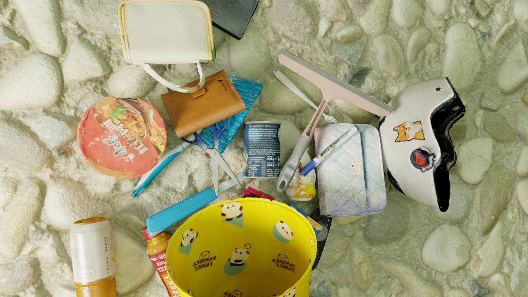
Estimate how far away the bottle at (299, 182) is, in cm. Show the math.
Edge pixels: (308, 148), (286, 194)
Real size parallel to the image plane ~ 10.7 cm
Size in pixels = sqrt((308 - 286)**2 + (194 - 148)**2) = 51 px
Focal length ~ 380 px
Depth = focal length * real size / size in pixels = 380 * 10.7 / 51 = 79.7 cm
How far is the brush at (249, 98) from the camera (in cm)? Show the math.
Edge pixels: (235, 76), (132, 197)
Real size parallel to the image plane ~ 30.8 cm
Size in pixels = sqrt((235 - 132)**2 + (197 - 76)**2) = 159 px
Depth = focal length * real size / size in pixels = 380 * 30.8 / 159 = 73.6 cm
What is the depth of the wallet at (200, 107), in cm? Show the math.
Edge pixels: (169, 117), (236, 89)
Real size parallel to the image plane ~ 13.2 cm
Size in pixels = sqrt((236 - 169)**2 + (117 - 89)**2) = 73 px
Depth = focal length * real size / size in pixels = 380 * 13.2 / 73 = 68.7 cm
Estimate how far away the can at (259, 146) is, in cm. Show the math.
Edge pixels: (261, 121), (261, 177)
Real size parallel to the image plane ~ 11.2 cm
Size in pixels = 177 - 121 = 56 px
Depth = focal length * real size / size in pixels = 380 * 11.2 / 56 = 76.0 cm
